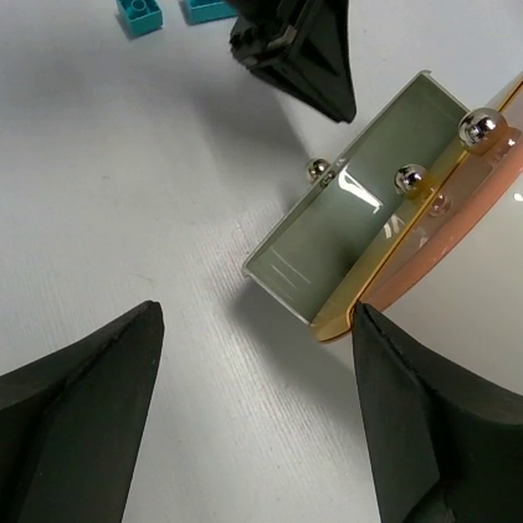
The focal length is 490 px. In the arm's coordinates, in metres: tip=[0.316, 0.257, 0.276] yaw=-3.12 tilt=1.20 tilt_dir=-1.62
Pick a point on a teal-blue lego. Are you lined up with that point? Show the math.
Teal-blue lego: pixel (137, 5)
Going straight down, the gripper lands at: (216, 374)
Gap right in the image ≈ -0.090 m
Gap up in the image ≈ 0.332 m
Image right, in the arm's axes = (cos(yaw), sin(yaw)) = (cos(-3.12), sin(-3.12)) = (-1.000, -0.022)
Image up, in the arm's axes = (-sin(yaw), cos(yaw)) = (0.022, -1.000)
Move = gap right * image right + gap up * image up = -0.090 * (-1.000, -0.022) + 0.332 * (0.022, -1.000) = (0.097, -0.330) m
Goal = tip + move = (0.316, 0.257) + (0.097, -0.330) = (0.413, -0.073) m
Length of the move = sqrt(0.097^2 + (-0.330)^2) = 0.344 m
Lined up (within 0.02 m)? 0.344 >= 0.02, so no
